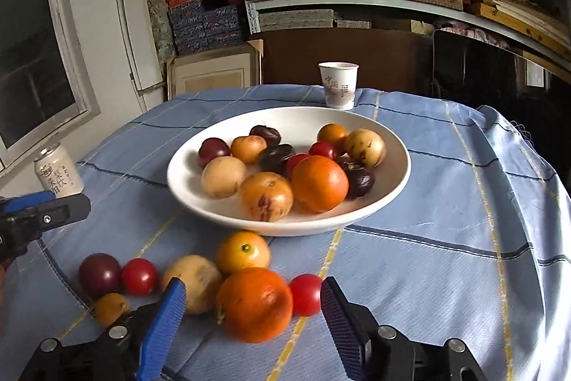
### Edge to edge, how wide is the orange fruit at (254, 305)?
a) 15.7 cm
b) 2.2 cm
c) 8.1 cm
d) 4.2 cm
d

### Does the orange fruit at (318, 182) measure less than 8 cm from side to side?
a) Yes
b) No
a

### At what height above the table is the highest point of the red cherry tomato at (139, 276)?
2.6 cm

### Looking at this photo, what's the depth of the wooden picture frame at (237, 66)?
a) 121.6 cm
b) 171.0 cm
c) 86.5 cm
a

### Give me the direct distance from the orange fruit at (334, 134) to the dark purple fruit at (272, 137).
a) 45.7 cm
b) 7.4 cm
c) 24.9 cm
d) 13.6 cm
b

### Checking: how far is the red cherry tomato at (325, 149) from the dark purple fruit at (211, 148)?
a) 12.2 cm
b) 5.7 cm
a

